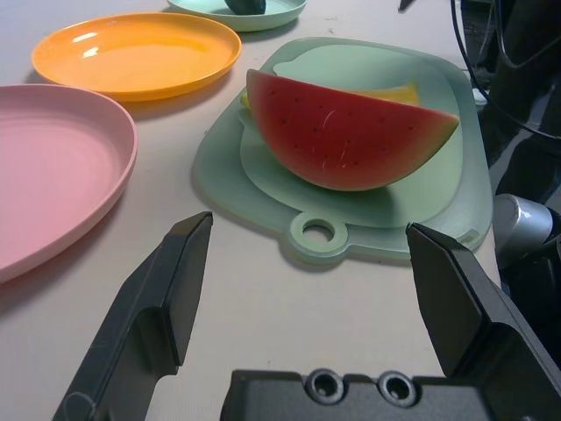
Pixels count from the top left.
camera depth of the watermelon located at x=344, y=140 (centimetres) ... 21
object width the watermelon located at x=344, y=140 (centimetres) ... 6
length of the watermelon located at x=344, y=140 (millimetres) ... 116
